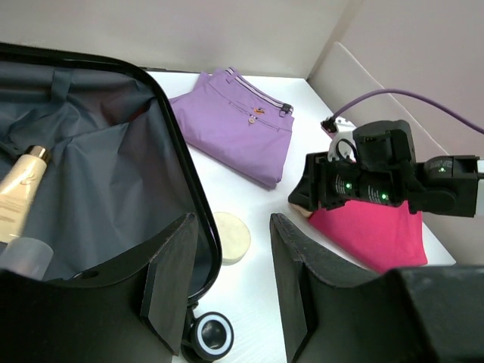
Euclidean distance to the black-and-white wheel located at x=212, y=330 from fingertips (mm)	268
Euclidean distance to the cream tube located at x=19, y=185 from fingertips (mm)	379
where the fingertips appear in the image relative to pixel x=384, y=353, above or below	above
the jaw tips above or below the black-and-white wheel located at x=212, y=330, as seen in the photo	above
